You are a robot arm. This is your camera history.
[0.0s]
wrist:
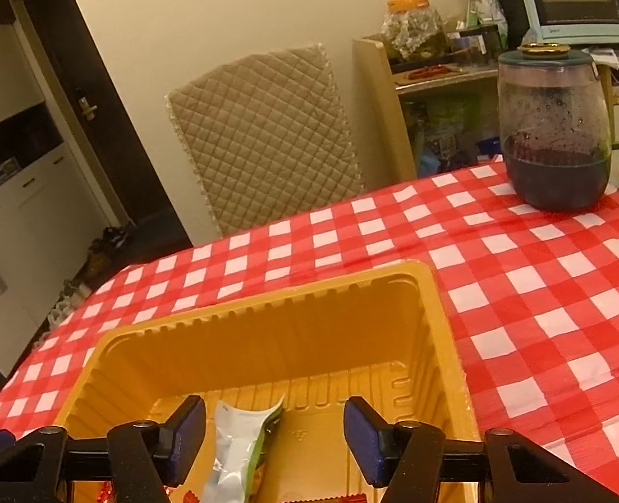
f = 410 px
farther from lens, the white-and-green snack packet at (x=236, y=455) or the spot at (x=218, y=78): the spot at (x=218, y=78)
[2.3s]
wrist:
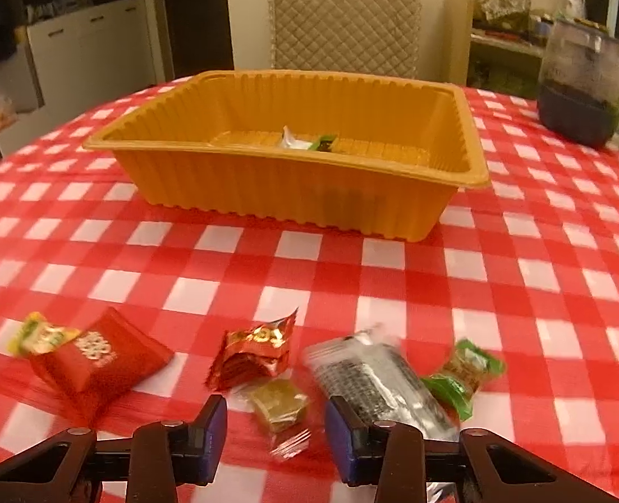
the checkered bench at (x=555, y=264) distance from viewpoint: 26.6cm
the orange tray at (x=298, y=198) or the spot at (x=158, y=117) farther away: the spot at (x=158, y=117)
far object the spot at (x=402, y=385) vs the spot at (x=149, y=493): the spot at (x=402, y=385)
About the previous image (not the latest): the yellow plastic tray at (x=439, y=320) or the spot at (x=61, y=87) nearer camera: the yellow plastic tray at (x=439, y=320)
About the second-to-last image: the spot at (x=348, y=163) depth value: 109.4cm
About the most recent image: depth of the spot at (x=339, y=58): 113.7cm
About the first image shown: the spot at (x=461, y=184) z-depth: 49.6cm
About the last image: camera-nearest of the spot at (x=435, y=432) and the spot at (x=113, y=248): the spot at (x=435, y=432)
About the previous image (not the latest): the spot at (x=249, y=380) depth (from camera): 31.7cm
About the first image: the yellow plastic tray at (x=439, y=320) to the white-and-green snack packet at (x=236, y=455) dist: 14.7cm
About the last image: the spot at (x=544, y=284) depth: 25.1cm
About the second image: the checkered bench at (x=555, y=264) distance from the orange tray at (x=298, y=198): 18.9cm
